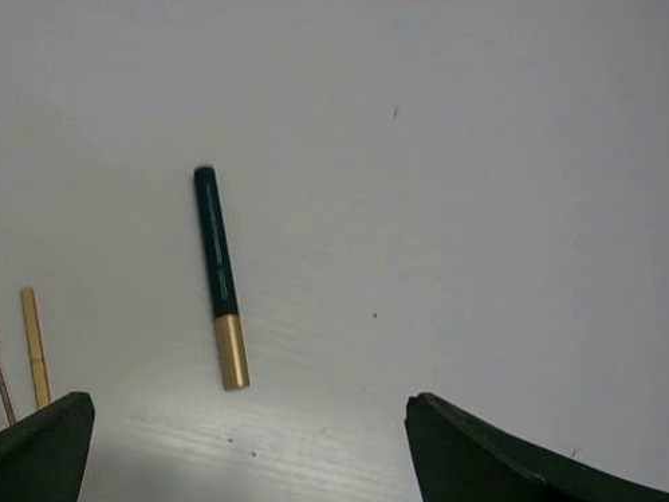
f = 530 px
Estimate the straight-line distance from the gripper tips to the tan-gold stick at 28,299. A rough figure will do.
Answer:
Roughly 177 mm
